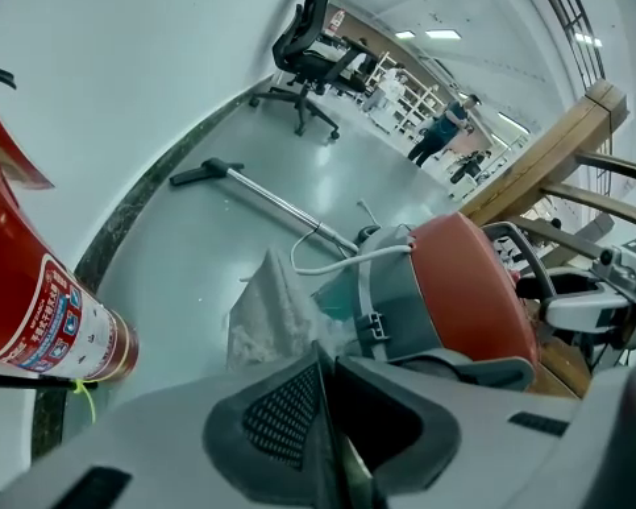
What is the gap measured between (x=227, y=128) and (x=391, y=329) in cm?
108.1

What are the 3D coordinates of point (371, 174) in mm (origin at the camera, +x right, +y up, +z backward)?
(384, 576, -1352)

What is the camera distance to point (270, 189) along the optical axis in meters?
0.74

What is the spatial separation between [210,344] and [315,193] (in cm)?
71.5

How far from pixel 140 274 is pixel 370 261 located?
479 millimetres

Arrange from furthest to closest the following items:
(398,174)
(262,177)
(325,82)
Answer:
1. (398,174)
2. (325,82)
3. (262,177)

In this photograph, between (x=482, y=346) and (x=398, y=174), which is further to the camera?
(x=398, y=174)

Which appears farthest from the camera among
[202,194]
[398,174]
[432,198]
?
[432,198]

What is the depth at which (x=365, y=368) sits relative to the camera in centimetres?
8.0

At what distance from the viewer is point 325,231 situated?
63.2 centimetres

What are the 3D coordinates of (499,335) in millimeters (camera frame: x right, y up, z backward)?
(131, -58, -106)

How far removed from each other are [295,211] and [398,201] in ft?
3.23

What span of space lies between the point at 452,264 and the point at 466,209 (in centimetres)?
94.0

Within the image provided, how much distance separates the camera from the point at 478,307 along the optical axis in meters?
0.12

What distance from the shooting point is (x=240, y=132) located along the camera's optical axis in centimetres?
86.4

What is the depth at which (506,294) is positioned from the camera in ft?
0.36

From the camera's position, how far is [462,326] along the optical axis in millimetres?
128

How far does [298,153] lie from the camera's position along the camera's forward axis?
1.00 m

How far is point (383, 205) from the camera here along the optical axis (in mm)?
1159

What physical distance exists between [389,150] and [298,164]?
1.72m

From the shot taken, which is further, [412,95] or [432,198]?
[412,95]

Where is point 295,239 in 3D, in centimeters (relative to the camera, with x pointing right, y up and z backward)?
(-7.2, 4.9, -63.4)

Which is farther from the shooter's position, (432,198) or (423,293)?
(432,198)
